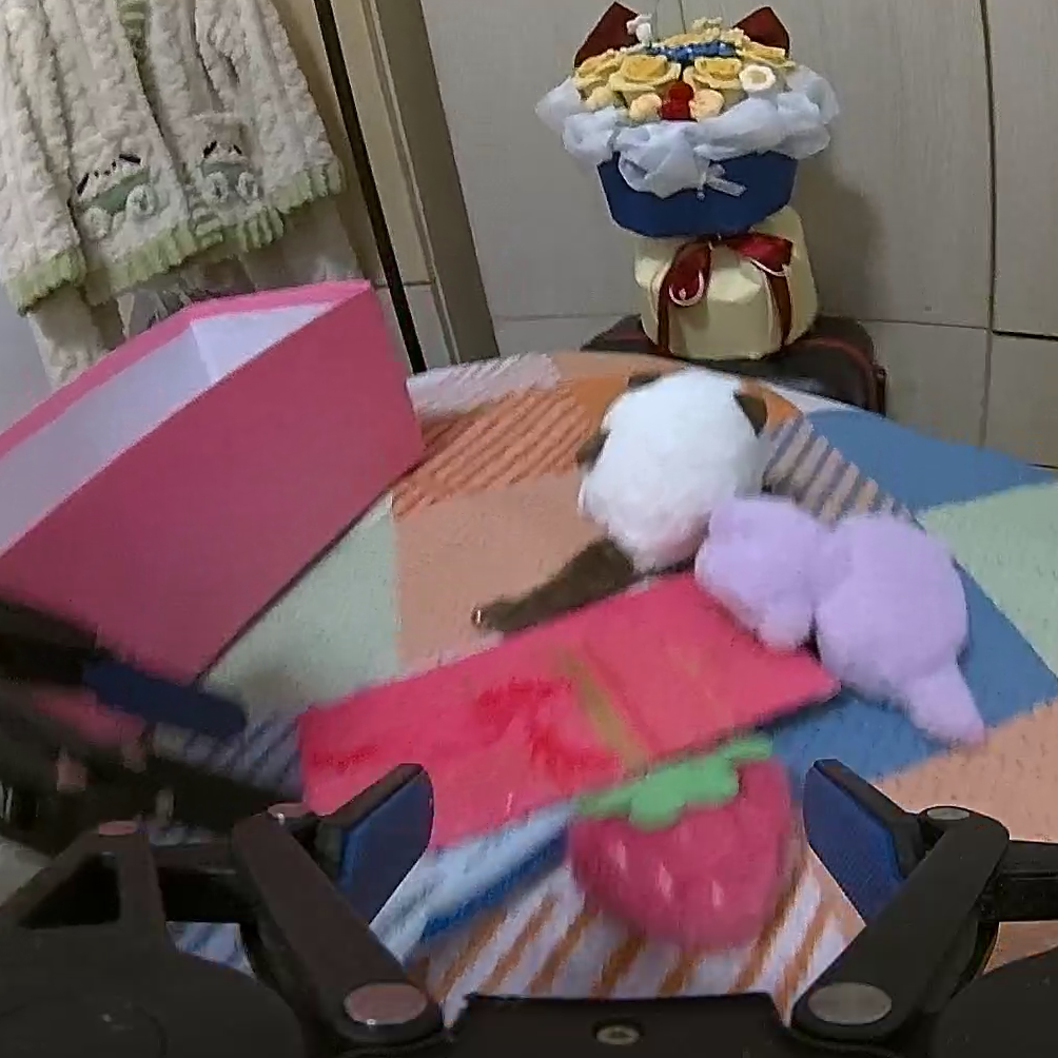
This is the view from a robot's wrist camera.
If the image is split into two equal columns numbered 0 and 1 from the right, which holds the pink box at pixel 162,495, column 1 or column 0? -> Column 1
If the pink strawberry plush at pixel 684,851 should be pushed toward the purple plush at pixel 877,585, do the fingers go on its left or right side in the camera image? -> Left
Which half of the picture (right or left) would you mask so that the cardigan at pixel 151,129 stays visible? -> Right
From the camera's view, which of left or right makes the statement 'the cardigan at pixel 151,129 lies to the ___ of the pink strawberry plush at pixel 684,851' true? -> Left
If this photo were printed on thin paper and viewed from the printed side, on which side would the purple plush at pixel 877,585 be: right or left? -> Right
Suppose the picture is drawn on a screen starting at its top row. Which shows up first, the red envelope at pixel 637,681 or the pink strawberry plush at pixel 684,851? -> The red envelope
